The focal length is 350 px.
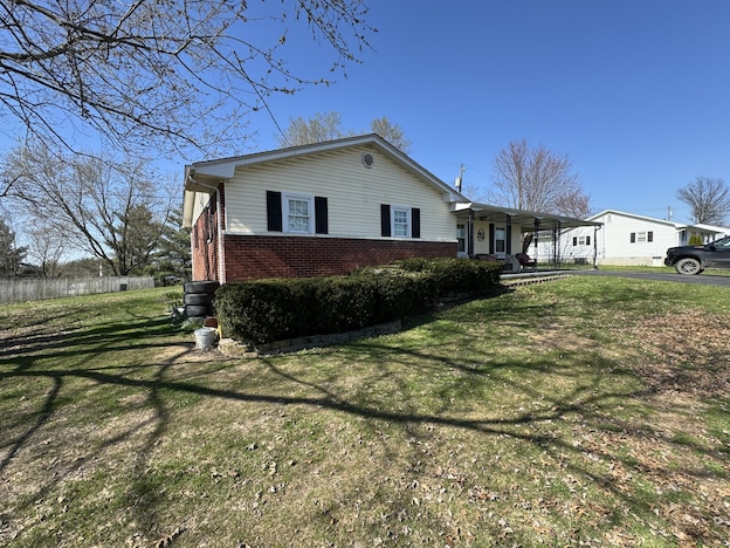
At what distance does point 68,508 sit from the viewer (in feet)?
8.35

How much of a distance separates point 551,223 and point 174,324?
61.5ft

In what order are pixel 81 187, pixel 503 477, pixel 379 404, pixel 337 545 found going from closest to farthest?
1. pixel 337 545
2. pixel 503 477
3. pixel 379 404
4. pixel 81 187

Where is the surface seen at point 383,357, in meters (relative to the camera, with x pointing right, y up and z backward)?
(0.30, -1.39, -5.84)

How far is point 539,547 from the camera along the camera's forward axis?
86.2 inches

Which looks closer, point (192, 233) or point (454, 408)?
point (454, 408)

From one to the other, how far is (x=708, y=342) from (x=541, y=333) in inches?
98.0

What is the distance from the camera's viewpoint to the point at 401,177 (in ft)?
40.7

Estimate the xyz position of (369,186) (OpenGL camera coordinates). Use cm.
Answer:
(13, 287, -1152)

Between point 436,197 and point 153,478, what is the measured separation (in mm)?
12433

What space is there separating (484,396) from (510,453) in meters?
1.12

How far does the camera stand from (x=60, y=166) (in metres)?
7.74

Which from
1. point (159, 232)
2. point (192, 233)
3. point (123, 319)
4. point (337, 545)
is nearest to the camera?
point (337, 545)

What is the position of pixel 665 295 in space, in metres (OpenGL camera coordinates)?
(7.86, -0.56, -9.21)

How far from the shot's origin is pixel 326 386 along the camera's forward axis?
15.3 feet

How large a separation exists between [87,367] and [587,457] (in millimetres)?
7209

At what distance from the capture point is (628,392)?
14.0ft

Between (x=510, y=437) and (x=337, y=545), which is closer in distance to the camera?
(x=337, y=545)

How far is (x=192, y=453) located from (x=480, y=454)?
2613mm

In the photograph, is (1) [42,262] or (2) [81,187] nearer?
(2) [81,187]

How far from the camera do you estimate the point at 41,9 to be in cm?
399

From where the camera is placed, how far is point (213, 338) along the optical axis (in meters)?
6.74

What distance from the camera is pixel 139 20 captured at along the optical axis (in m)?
4.61
